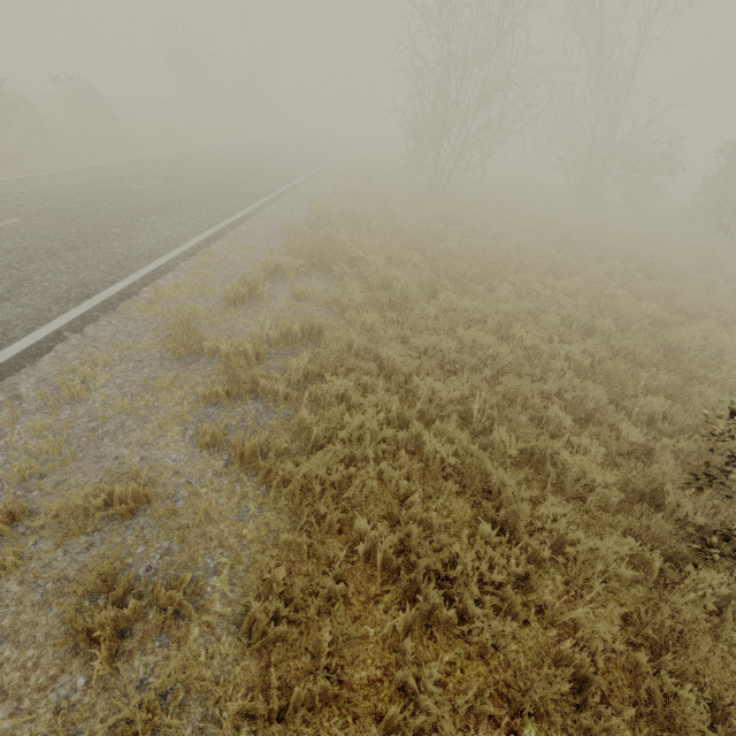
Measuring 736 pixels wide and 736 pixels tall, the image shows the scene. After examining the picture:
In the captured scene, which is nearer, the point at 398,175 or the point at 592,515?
the point at 592,515

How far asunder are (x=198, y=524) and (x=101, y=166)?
16770 millimetres

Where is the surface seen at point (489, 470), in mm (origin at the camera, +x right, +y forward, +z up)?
(1308, 3969, -1110)

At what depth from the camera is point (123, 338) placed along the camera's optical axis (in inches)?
216

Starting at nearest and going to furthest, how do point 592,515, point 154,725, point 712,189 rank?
point 154,725 → point 592,515 → point 712,189

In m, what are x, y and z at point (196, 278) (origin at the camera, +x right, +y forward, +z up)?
(-3.49, 7.46, 1.81)

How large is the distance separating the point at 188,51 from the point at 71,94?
1898 centimetres

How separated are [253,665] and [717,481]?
429 centimetres

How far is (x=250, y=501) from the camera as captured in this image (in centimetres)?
363

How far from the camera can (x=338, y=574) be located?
10.4 ft

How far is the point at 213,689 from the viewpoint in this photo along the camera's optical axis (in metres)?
2.48

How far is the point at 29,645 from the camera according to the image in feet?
8.16

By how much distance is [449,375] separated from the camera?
6078 mm

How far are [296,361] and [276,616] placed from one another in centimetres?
303

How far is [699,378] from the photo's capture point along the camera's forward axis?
6488 mm

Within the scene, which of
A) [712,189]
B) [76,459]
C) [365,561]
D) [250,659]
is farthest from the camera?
[712,189]

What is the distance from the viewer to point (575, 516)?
3684 millimetres

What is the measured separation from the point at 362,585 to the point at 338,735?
0.96 m

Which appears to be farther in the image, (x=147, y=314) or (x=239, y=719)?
(x=147, y=314)

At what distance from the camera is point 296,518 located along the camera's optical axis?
143 inches

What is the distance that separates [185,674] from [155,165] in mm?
18340

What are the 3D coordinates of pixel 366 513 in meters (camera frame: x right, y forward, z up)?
(-0.02, 3.82, -1.51)

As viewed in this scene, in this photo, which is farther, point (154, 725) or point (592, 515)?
point (592, 515)
